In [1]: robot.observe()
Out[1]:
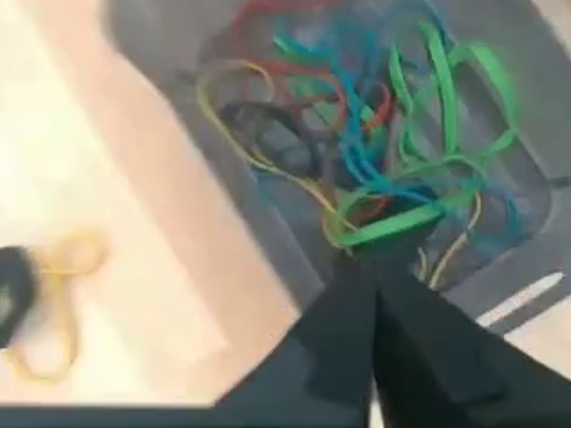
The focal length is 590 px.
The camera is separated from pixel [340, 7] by 29 cm.
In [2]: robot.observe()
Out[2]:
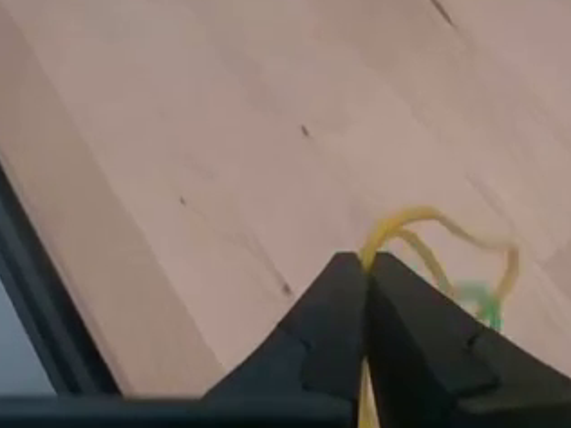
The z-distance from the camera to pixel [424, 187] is 26 cm.
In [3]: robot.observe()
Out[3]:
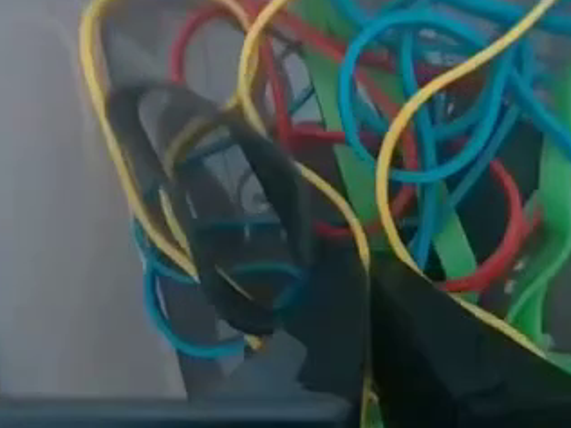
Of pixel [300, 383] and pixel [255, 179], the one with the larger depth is pixel [255, 179].
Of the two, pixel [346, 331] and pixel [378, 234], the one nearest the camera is pixel [346, 331].
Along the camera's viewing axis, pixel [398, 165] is 11 cm out.
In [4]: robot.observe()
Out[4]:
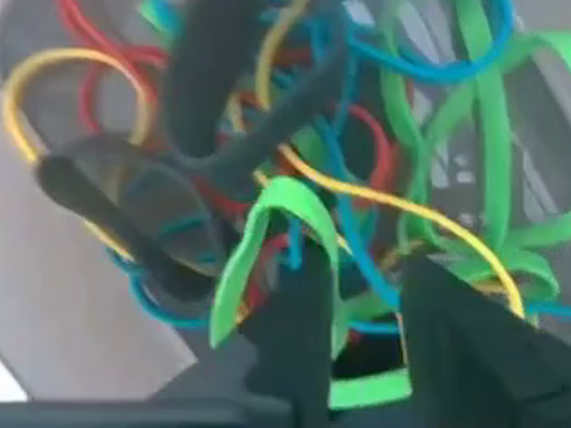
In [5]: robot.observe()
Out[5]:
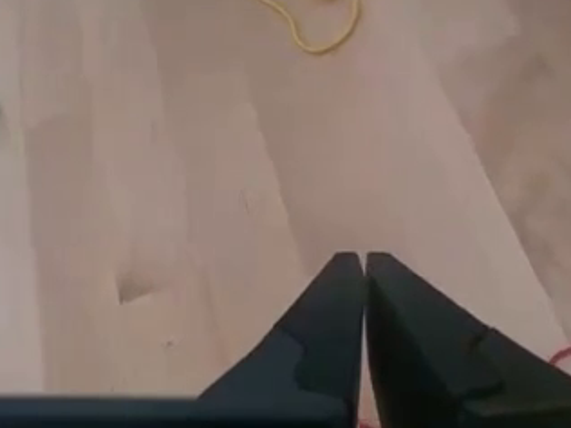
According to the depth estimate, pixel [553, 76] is 27 cm from the camera.
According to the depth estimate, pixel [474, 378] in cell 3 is 6 cm from the camera.
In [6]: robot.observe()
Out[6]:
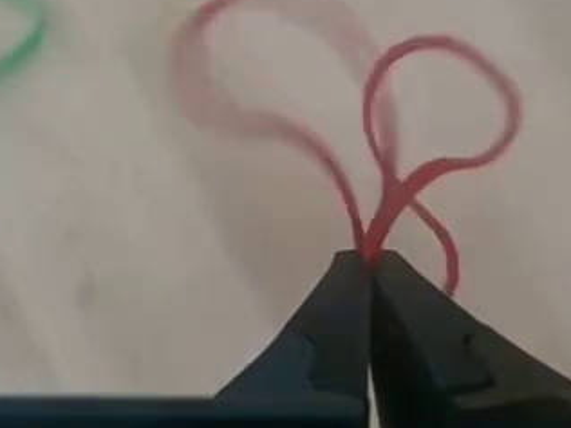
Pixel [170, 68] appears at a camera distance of 23 cm.
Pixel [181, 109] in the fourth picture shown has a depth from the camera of 12 cm.
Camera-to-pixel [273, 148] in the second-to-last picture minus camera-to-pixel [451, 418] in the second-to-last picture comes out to 24 cm.
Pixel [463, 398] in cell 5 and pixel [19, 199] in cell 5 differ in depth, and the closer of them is pixel [463, 398] in cell 5.
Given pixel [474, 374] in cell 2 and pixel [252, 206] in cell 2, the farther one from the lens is pixel [252, 206] in cell 2.
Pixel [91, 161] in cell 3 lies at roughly 13 cm from the camera.
